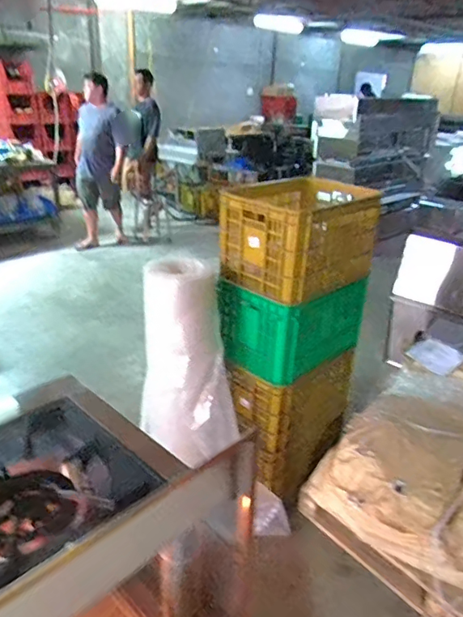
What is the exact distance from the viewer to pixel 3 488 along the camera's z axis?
69.9 centimetres

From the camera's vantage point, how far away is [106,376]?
2755 mm

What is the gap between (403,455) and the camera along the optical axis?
1633 millimetres

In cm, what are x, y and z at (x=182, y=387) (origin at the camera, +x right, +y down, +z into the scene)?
(-15.9, 25.6, 161.0)

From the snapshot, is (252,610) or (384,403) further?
(384,403)

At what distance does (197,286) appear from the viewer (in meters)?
1.589

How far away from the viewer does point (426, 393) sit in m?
1.965

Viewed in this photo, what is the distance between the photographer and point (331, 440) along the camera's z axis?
1971 mm

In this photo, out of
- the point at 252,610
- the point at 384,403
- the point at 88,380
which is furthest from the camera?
the point at 88,380

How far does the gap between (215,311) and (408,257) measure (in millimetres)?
1526

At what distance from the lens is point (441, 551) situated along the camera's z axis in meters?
1.462

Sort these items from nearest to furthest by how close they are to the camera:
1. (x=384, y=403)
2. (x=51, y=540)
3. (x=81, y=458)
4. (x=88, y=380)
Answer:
(x=51, y=540)
(x=81, y=458)
(x=384, y=403)
(x=88, y=380)

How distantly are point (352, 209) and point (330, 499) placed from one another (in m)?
0.993

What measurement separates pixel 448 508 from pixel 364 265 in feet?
2.662

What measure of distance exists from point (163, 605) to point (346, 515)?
1.089 meters

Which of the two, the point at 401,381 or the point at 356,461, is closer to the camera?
the point at 356,461

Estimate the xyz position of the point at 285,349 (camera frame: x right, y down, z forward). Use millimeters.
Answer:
(176, 134, 1622)

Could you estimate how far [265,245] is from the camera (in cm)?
153.8

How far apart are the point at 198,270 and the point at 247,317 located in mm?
227

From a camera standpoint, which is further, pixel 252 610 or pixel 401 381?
pixel 401 381

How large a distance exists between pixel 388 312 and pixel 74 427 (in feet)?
7.781

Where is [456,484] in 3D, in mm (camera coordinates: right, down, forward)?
(697, 544, 1534)

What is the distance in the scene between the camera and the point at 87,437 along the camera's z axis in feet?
2.533
